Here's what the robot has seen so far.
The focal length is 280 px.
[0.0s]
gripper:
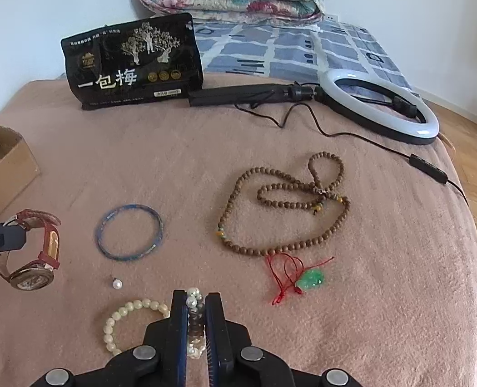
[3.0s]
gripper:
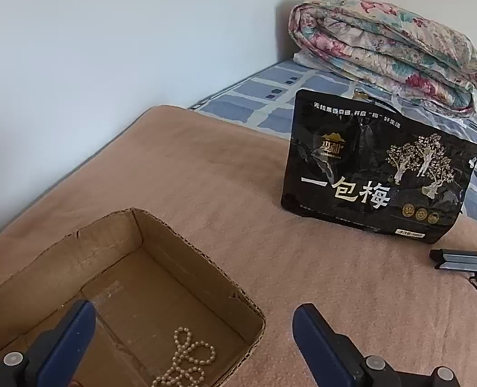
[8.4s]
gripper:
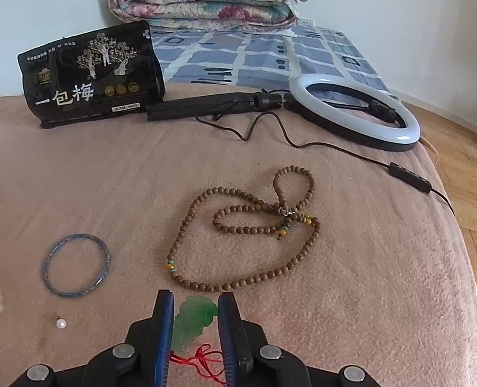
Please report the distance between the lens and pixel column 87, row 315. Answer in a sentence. The distance between the lens and pixel column 87, row 315 is 7.3 inches.
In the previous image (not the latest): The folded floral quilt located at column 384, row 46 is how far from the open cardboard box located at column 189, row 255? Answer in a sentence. The 3D distance between the open cardboard box located at column 189, row 255 and the folded floral quilt located at column 384, row 46 comes to 37.1 inches.
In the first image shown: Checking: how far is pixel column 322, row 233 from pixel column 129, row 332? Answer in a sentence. Measured point to point, pixel column 322, row 233 and pixel column 129, row 332 are 7.9 inches apart.
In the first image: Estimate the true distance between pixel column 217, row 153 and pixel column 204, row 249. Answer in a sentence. Measured point to point, pixel column 217, row 153 and pixel column 204, row 249 are 5.7 inches apart.
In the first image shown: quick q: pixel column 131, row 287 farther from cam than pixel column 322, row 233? nope
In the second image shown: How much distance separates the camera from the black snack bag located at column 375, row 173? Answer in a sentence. The black snack bag located at column 375, row 173 is at a depth of 11.4 inches.
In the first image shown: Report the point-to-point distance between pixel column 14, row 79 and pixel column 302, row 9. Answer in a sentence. From pixel column 14, row 79 to pixel column 302, row 9 it is 38.7 inches.
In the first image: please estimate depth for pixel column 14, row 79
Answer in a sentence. The camera is separated from pixel column 14, row 79 by 20.6 inches.
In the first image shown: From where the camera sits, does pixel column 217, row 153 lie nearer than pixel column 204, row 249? nope
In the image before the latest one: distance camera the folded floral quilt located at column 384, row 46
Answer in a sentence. The folded floral quilt located at column 384, row 46 appears at a camera distance of 29.6 inches.
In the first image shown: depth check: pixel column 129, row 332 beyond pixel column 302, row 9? nope
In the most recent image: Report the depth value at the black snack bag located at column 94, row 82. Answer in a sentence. Along the camera's viewing axis, the black snack bag located at column 94, row 82 is 14.9 inches out.
